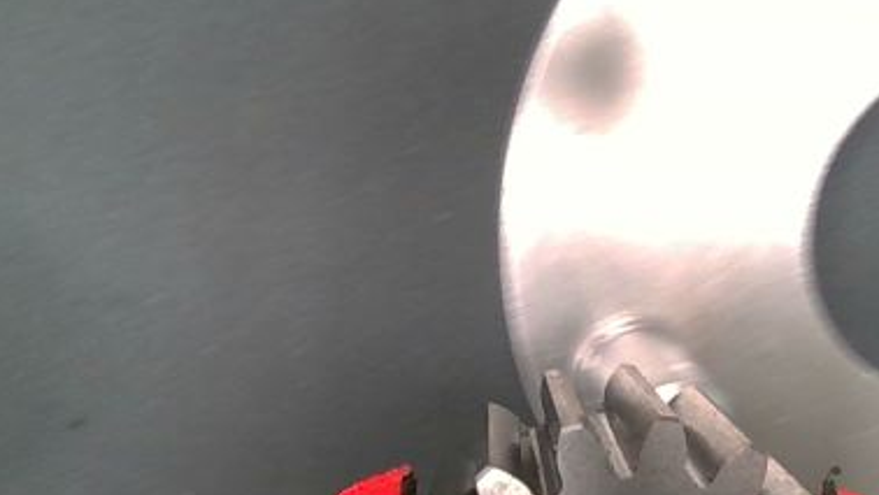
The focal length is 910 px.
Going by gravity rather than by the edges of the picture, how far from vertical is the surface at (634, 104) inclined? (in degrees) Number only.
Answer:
89
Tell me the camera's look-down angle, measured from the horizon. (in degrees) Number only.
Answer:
79
